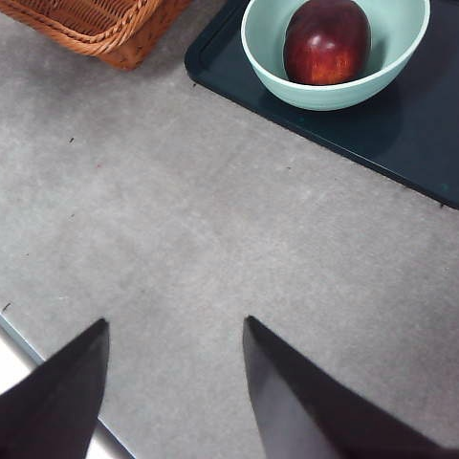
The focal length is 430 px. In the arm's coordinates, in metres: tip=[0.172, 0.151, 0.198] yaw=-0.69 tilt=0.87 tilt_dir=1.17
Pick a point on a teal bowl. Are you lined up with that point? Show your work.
Teal bowl: at (335, 91)
Spot straight below the gripper: (263, 390)
Gap right in the image ≈ 0.069 m
Gap up in the image ≈ 0.175 m
Image right, in the arm's axes = (cos(yaw), sin(yaw)) = (cos(-0.69), sin(-0.69)) = (0.771, -0.637)
Image up, in the arm's axes = (-sin(yaw), cos(yaw)) = (0.637, 0.771)
Move = gap right · image right + gap up · image up = 0.069 · (0.771, -0.637) + 0.175 · (0.637, 0.771) = (0.165, 0.091) m
Goal = tip + move = (0.172, 0.151) + (0.165, 0.091) = (0.337, 0.242) m
Distance to move = √(0.165² + 0.091²) = 0.188 m
Lined up (within 0.02 m)? 0.188 ≥ 0.02, so no
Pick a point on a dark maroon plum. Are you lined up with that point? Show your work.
Dark maroon plum: at (327, 41)
Spot straight below the gripper: (263, 390)
Gap right in the image ≈ 0.069 m
Gap up in the image ≈ 0.211 m
Image right, in the arm's axes = (cos(yaw), sin(yaw)) = (cos(-0.69), sin(-0.69)) = (0.771, -0.637)
Image up, in the arm's axes = (-sin(yaw), cos(yaw)) = (0.637, 0.771)
Move = gap right · image right + gap up · image up = 0.069 · (0.771, -0.637) + 0.211 · (0.637, 0.771) = (0.188, 0.119) m
Goal = tip + move = (0.172, 0.151) + (0.188, 0.119) = (0.360, 0.270) m
Distance to move = √(0.188² + 0.119²) = 0.222 m
Lined up (within 0.02 m)? 0.222 ≥ 0.02, so no
